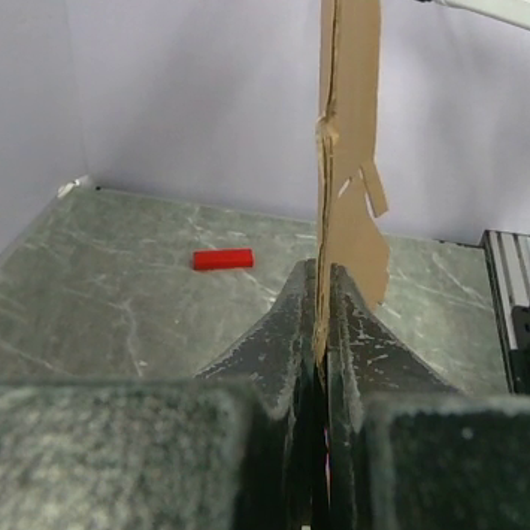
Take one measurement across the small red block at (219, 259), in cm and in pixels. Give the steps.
Actual span ≈ 8.6 cm
Edges: (192, 261), (252, 257)
Apparent span = sqrt((252 - 192)^2 + (261 - 257)^2) = 60 px
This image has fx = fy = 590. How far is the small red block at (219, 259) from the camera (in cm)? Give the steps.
Depth = focal length * actual span / apparent span = 590 * 8.6 / 60 = 84.6 cm
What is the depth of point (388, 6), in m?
0.83
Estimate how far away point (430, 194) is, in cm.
98.5
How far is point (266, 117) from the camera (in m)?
0.94
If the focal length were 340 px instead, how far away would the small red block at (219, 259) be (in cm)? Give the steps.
Depth = focal length * actual span / apparent span = 340 * 8.6 / 60 = 48.7 cm
